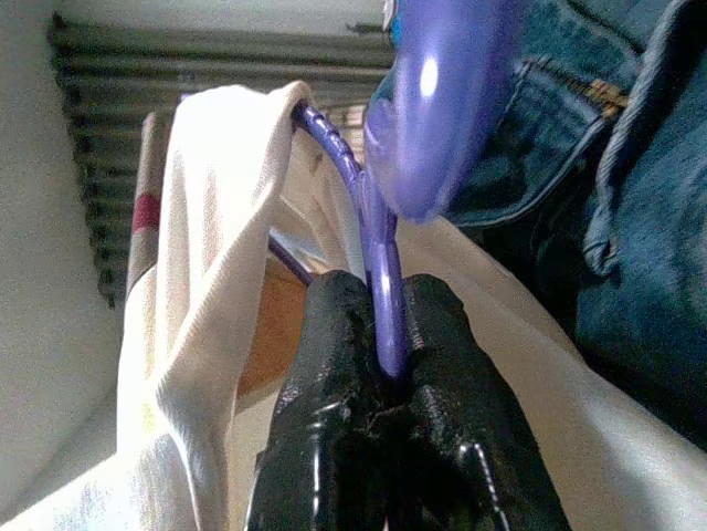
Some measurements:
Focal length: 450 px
The camera's distance to point (624, 110) is greater than its distance to point (249, 218) by 0.033 meters.
A string stretched from point (655, 169) to point (597, 52) would measure 0.056 meters.
Point (597, 52) sits 0.161 meters from the camera.
The picture puts point (655, 169) at a depth of 0.133 meters.
